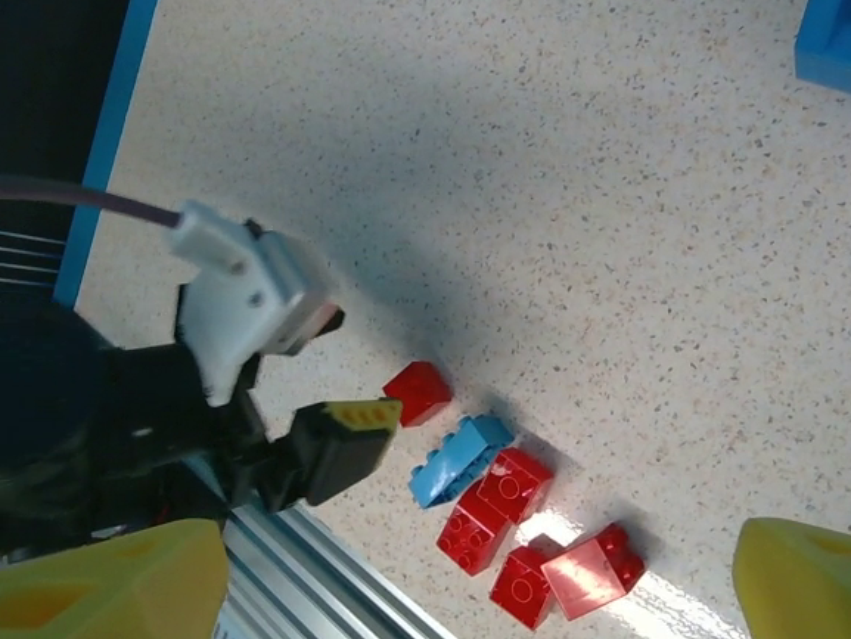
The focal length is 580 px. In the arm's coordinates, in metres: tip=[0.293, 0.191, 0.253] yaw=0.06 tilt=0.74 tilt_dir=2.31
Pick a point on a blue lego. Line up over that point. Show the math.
Blue lego: pixel (469, 450)
Spot straight below the gripper: (709, 433)
Offset right in the picture ≈ -0.127 m
Offset up in the picture ≈ -0.011 m
Picture right, in the arm's axes = (cos(yaw), sin(yaw)) = (cos(0.06), sin(0.06)) = (0.998, 0.060)
Picture up, in the arm's axes = (-sin(yaw), cos(yaw)) = (-0.060, 0.998)
Move = offset right × picture right + offset up × picture up = -0.127 × (0.998, 0.060) + (-0.011) × (-0.060, 0.998) = (-0.126, -0.019) m
Goal = tip + move = (0.293, 0.191) + (-0.126, -0.019) = (0.167, 0.172) m
Distance to move = √((-0.126)² + (-0.019)²) = 0.127 m
Already lined up (within 0.02 m)? 0.127 ≥ 0.02, so no
